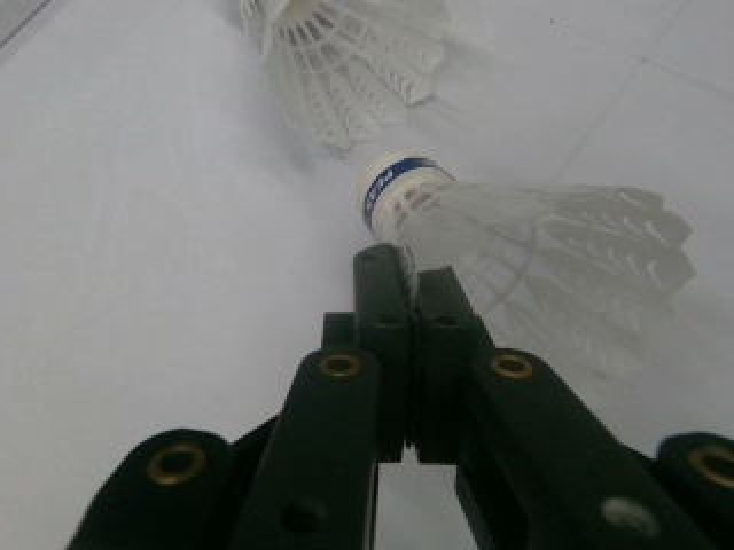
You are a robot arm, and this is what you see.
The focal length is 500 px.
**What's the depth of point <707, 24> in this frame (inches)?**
7 in

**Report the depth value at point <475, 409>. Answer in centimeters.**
7 cm

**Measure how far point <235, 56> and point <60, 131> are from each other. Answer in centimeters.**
8 cm

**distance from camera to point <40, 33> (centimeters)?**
23 cm

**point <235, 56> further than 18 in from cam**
no

